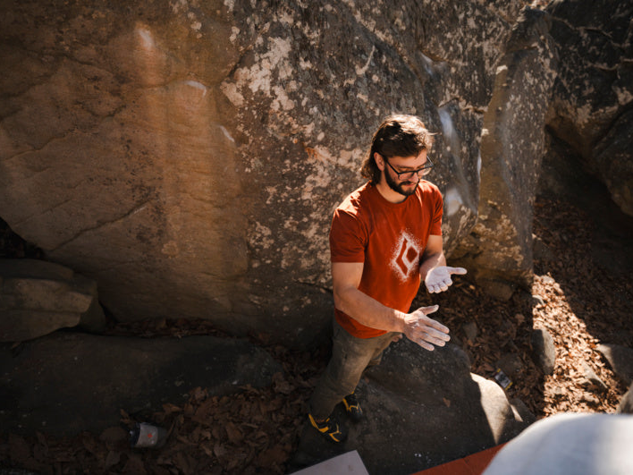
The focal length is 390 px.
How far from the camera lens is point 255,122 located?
9.19ft

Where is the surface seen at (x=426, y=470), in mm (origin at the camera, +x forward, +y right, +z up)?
(2667, 749, -1582)

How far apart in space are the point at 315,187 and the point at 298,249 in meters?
0.53

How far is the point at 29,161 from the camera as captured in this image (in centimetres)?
277

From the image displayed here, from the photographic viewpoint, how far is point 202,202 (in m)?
3.02

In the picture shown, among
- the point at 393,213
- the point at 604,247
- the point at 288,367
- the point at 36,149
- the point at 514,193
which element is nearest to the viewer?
the point at 393,213

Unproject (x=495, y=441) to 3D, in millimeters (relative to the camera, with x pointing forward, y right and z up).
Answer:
(3303, 1508, -1714)

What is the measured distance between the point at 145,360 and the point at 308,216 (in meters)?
1.69

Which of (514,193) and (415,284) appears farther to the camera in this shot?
(514,193)

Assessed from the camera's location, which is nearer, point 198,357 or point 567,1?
point 198,357

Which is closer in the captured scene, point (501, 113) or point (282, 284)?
point (282, 284)

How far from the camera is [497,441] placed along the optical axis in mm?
3310

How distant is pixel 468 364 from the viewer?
12.6 feet

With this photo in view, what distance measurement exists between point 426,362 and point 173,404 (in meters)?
2.22

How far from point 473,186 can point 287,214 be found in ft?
7.75

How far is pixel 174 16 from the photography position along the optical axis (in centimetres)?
245

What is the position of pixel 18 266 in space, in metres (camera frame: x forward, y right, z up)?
(2.96, -2.22, -0.21)

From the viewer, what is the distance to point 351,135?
122 inches

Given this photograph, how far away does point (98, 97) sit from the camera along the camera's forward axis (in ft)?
8.50

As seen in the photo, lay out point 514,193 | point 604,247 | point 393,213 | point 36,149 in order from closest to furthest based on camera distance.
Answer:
point 393,213, point 36,149, point 514,193, point 604,247

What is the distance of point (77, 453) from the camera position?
259 centimetres

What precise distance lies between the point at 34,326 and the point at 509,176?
17.1 feet

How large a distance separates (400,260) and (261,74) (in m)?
1.58
